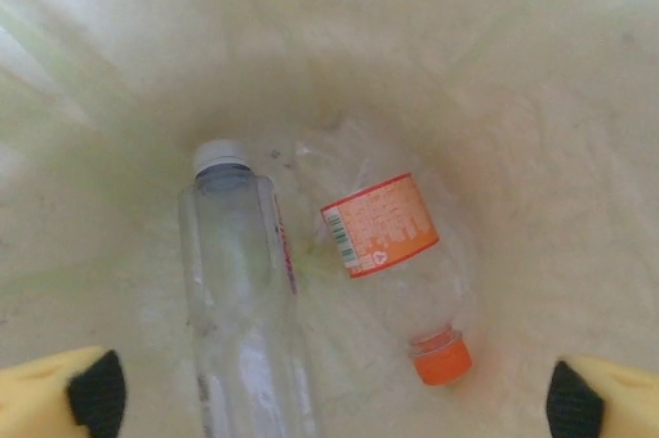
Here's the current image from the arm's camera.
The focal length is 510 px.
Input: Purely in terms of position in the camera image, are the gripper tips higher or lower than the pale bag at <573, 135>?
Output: lower
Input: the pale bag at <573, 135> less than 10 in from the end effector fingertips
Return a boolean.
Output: true
